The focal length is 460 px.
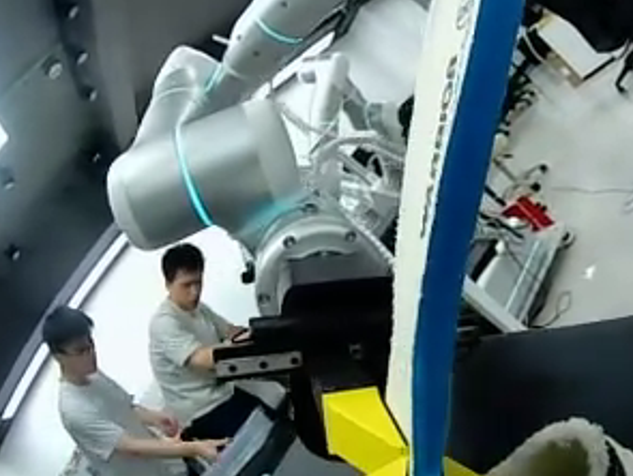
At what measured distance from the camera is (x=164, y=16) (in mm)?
3405

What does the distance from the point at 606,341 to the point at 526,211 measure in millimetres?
1981

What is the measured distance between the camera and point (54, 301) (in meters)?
4.01

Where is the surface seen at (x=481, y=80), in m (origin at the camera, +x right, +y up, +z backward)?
(0.026, 0.027, -0.069)

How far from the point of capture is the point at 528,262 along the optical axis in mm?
1717

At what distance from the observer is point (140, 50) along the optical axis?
3.49 metres

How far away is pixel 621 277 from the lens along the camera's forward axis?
1.35 metres

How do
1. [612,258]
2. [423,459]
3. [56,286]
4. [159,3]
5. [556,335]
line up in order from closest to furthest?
[423,459] → [556,335] → [612,258] → [159,3] → [56,286]

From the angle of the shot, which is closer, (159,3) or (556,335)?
(556,335)

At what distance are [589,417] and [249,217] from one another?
304 mm

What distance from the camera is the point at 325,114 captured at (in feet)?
4.64

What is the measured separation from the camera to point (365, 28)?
209.74 inches

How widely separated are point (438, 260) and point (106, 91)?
3.95 metres

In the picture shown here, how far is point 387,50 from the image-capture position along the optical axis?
17.204ft

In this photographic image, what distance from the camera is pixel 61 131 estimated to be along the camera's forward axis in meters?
3.43

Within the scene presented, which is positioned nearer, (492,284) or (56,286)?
(492,284)

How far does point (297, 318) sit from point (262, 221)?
17.5 cm

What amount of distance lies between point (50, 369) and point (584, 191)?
4.88 meters

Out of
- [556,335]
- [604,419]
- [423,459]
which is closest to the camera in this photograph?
[423,459]

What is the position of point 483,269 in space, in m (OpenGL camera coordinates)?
(0.641, -0.114, -1.661)

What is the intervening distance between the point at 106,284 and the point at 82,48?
2.39 metres

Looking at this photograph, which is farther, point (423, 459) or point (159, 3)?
point (159, 3)

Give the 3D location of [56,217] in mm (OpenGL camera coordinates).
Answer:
(-2627, 285, -4017)
